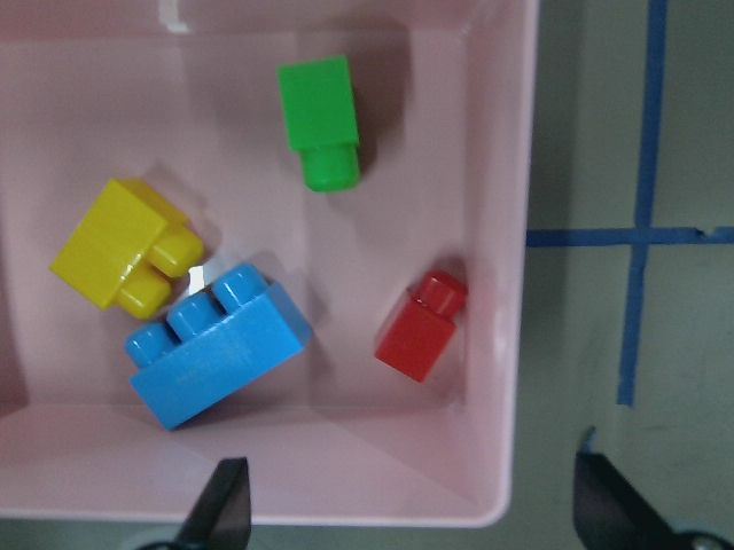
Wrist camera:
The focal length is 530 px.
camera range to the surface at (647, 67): 29.0 cm
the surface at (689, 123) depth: 29.4 cm
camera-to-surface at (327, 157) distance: 24.4 cm
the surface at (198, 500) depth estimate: 12.2 cm
